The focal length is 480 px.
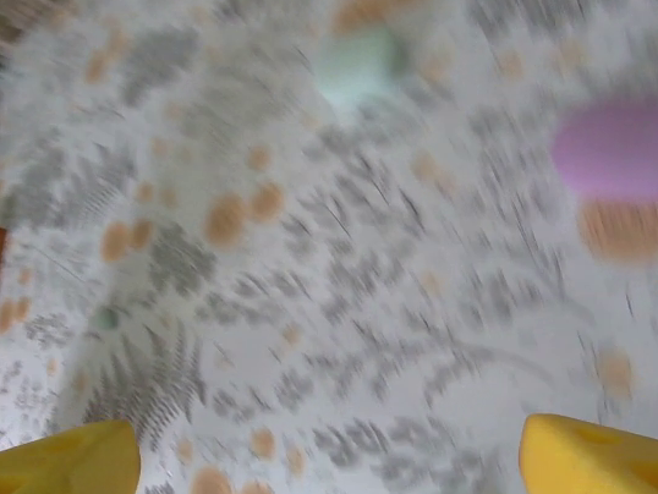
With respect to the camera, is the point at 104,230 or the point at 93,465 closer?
the point at 93,465

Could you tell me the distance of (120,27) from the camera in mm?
538

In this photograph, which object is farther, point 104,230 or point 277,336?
point 104,230

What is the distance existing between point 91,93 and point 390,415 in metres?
0.496

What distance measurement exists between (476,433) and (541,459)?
0.152 metres

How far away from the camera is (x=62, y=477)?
6.8 centimetres

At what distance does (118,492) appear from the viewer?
3.34 inches

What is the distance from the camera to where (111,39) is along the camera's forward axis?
0.543 m

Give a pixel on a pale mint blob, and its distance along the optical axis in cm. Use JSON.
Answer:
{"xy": [357, 61], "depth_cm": 29.0}

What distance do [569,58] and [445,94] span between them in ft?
0.214

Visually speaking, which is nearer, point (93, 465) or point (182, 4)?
point (93, 465)

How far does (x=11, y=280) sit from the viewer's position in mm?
554

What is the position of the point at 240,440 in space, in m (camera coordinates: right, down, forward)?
(-0.058, 0.126, 0.306)

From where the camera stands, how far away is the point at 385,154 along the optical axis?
0.293m

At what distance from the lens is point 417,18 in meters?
0.303

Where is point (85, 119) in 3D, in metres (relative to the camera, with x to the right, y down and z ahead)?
(-0.275, -0.144, 0.536)

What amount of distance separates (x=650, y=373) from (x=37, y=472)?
0.709 feet

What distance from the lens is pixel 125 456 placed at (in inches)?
3.47
